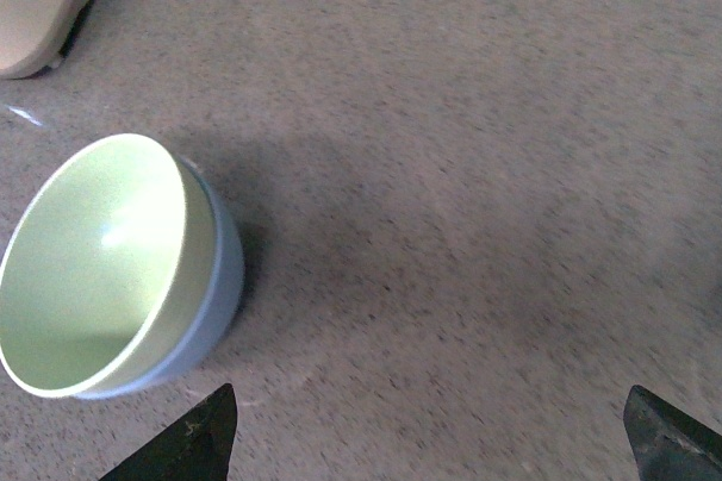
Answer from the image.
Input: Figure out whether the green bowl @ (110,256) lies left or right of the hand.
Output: Left
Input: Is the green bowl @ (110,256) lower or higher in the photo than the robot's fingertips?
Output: Higher
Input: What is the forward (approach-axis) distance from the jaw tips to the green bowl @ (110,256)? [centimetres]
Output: 18.6 centimetres
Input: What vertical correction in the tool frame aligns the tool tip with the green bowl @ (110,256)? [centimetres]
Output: 5.7 centimetres down
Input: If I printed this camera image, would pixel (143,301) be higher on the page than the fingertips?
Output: Yes
